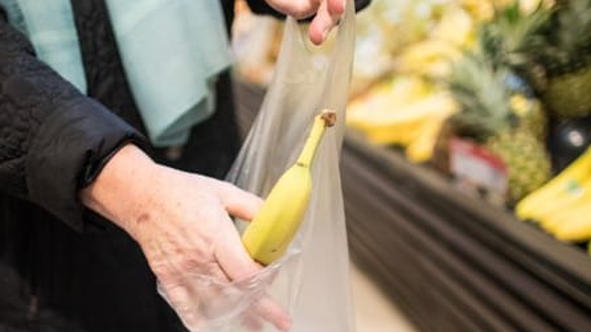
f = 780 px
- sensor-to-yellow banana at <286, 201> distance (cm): 65
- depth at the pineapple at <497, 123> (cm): 140
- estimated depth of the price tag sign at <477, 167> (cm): 139
